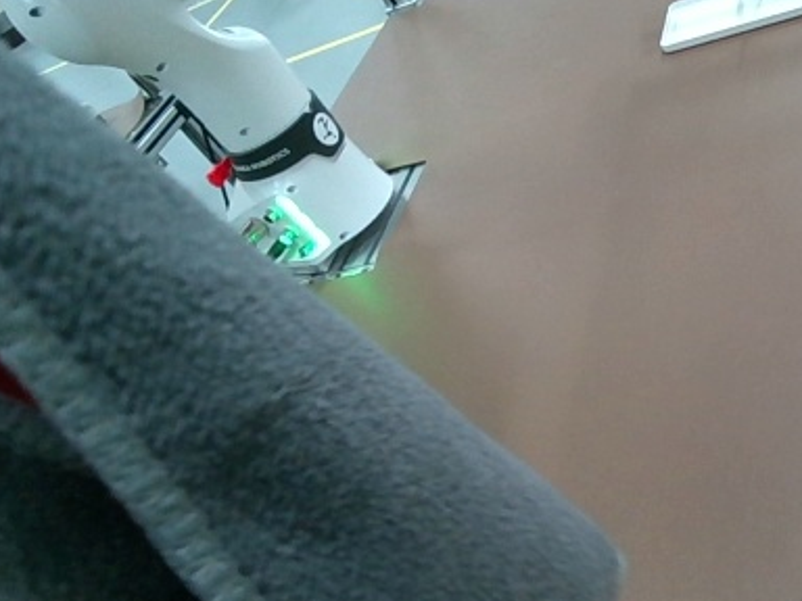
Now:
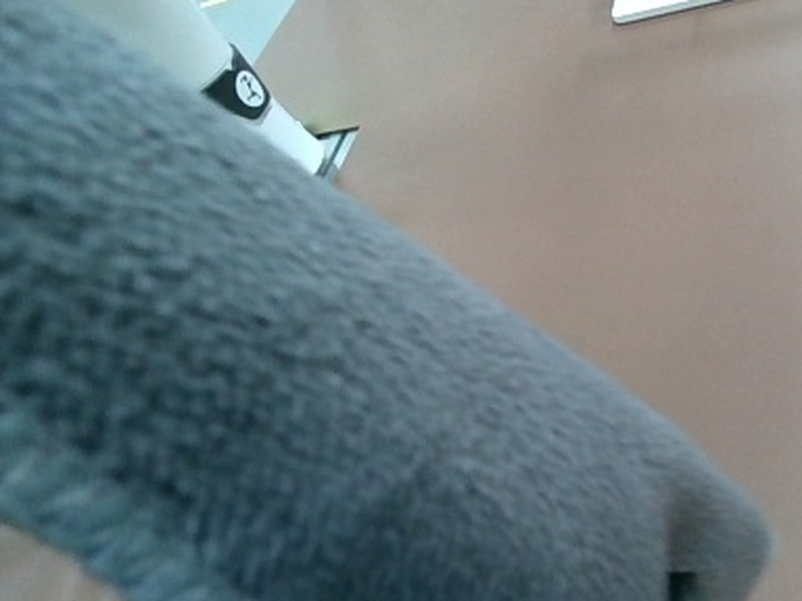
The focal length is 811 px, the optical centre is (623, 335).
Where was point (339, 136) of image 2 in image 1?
[408, 170]
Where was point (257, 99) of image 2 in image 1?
[333, 138]
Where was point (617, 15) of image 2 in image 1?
[665, 45]
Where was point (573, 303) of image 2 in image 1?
[624, 315]
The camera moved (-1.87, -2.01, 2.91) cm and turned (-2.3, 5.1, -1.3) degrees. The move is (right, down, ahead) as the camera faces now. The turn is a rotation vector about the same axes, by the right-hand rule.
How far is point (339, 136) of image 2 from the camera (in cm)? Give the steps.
Same point in image 1: (408, 170)
Lens distortion: small
Corrected for the turn = (408, 170) rotated by (2.3, -5.1, 1.3) degrees = (331, 125)
Parallax in y = 125 - 136 = -11 px
Pixels from centre = 125 - 335 = -210 px
Depth = (focal length × move down - pixels from centre × move ahead) / parallax = (811 × (-2.01) - (-210) × 2.91) / (-11) = (-1630.11 - (-611.1)) / (-11) = -1019.01 / (-11) = 92.6 cm
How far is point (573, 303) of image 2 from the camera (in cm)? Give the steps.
Same point in image 1: (624, 315)
Lens distortion: small
Corrected for the turn = (624, 315) rotated by (2.3, -5.1, 1.3) degrees = (552, 281)
Parallax in y = 281 - 303 = -22 px
Pixels from centre = 281 - 335 = -54 px
Depth = (focal length × move down - pixels from centre × move ahead) / parallax = (811 × (-2.01) - (-54) × 2.91) / (-22) = (-1630.11 - (-157.14)) / (-22) = -1472.97 / (-22) = 67.0 cm
